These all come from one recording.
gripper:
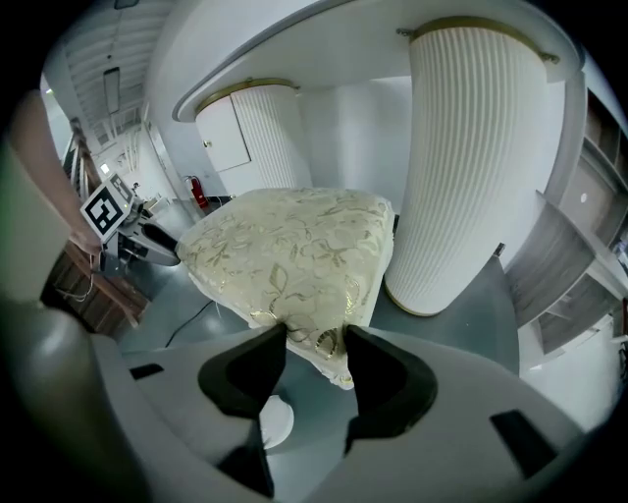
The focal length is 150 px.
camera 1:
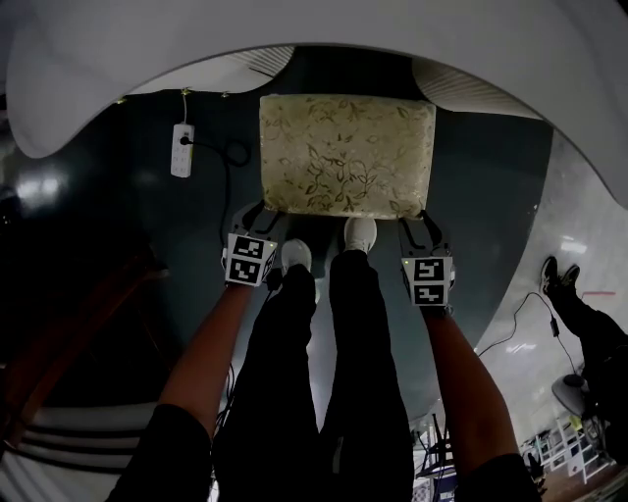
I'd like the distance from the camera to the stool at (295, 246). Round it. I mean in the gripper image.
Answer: approximately 6 inches
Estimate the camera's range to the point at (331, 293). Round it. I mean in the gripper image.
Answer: approximately 5 inches
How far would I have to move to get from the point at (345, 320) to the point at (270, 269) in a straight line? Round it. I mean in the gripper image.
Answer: approximately 3 inches
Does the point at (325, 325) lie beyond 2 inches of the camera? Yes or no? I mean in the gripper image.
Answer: yes
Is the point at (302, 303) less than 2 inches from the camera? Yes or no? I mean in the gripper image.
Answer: no
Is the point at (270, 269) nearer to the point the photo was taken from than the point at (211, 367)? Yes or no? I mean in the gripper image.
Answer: no
